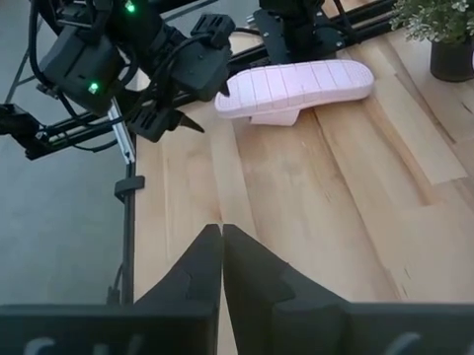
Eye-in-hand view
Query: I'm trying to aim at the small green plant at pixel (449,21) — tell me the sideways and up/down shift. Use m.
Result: 0.279 m right, then 0.099 m up
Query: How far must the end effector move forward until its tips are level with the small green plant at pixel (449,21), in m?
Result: around 0.305 m
